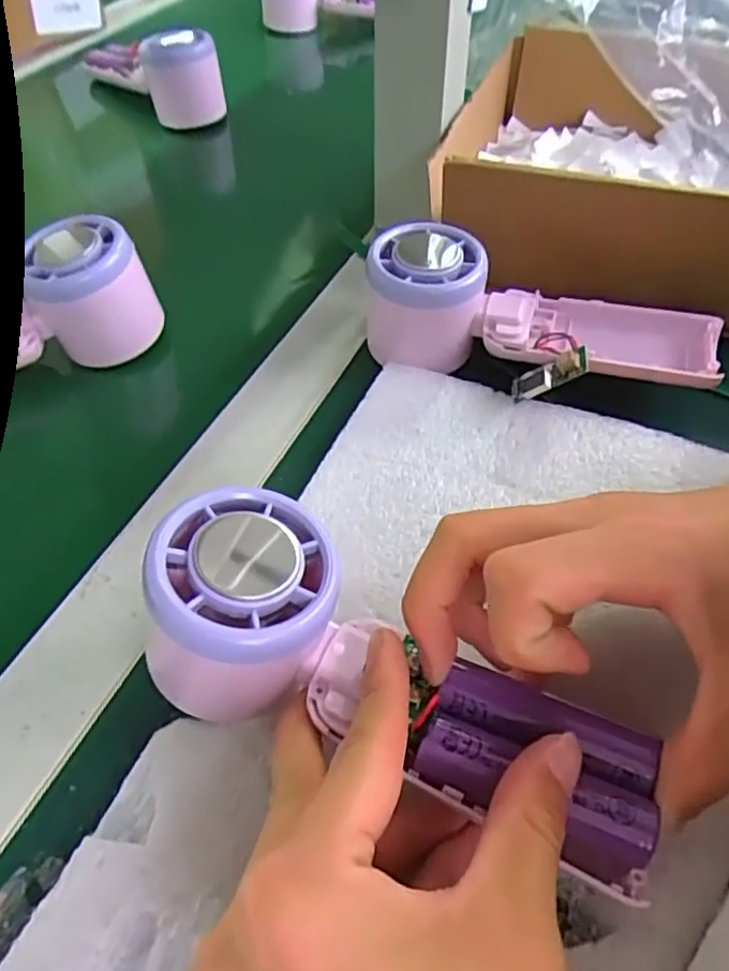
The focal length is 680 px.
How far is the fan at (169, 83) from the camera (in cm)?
55.6
